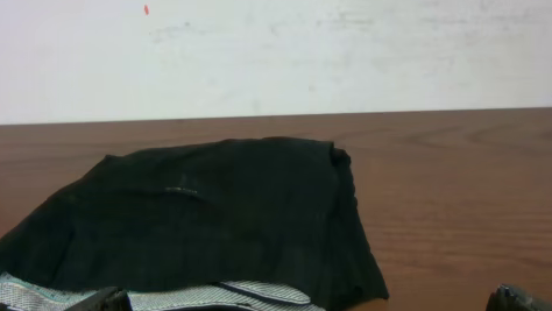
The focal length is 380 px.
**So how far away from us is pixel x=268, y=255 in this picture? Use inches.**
10.5 in

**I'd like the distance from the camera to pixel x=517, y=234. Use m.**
0.337 m

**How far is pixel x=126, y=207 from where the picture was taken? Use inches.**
12.5 in

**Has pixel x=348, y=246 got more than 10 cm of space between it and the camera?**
yes

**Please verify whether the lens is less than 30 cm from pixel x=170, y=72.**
no

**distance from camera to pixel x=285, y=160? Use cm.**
38.8 cm

